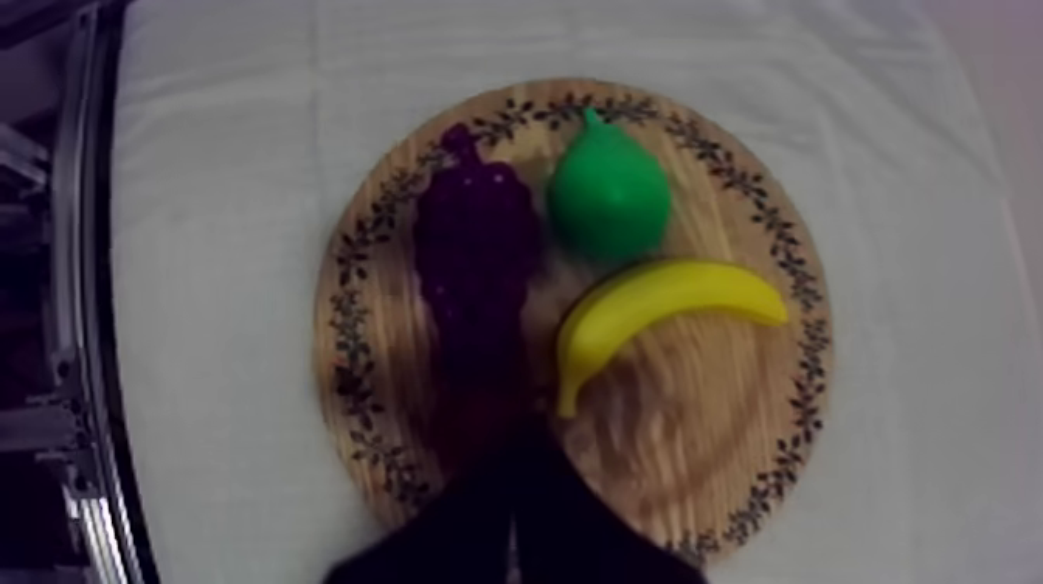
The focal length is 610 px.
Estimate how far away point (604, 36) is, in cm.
35.7
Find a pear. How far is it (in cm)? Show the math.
Position in the image: (610, 187)
Opposite edges: (582, 253), (639, 144)
Apparent size = √((639 - 582)² + (253 - 144)²) = 123 px
True size ≈ 6.3 cm
Depth = focal length × true size / apparent size = 610 × 6.3 / 123 = 31.2 cm
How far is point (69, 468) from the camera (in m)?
0.27
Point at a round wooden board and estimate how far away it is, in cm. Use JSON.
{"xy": [689, 437], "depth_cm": 33.0}
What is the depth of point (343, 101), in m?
0.33
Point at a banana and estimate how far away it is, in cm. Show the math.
Position in the image: (668, 286)
Opposite edges: (557, 363), (755, 274)
Apparent size = √((755 - 557)² + (363 - 274)²) = 217 px
True size ≈ 11.9 cm
Depth = focal length × true size / apparent size = 610 × 11.9 / 217 = 33.5 cm
